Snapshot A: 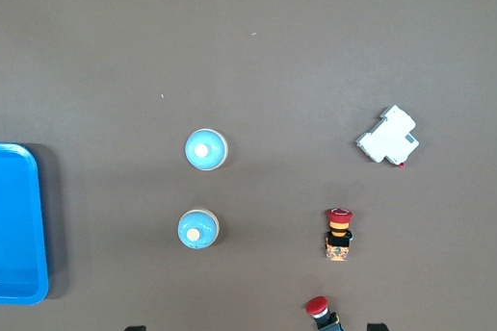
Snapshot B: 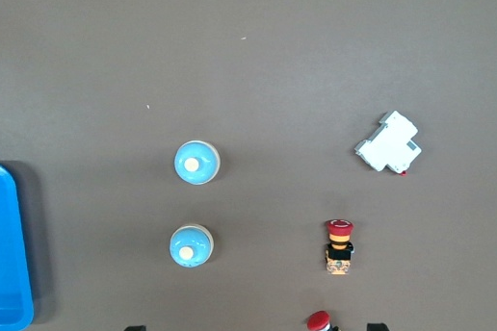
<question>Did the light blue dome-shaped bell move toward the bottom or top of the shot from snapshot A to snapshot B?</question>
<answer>bottom</answer>
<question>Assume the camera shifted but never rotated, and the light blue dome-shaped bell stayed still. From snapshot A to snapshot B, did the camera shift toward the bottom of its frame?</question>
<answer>no</answer>
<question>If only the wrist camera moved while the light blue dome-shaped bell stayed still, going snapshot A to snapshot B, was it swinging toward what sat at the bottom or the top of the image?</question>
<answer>the top</answer>
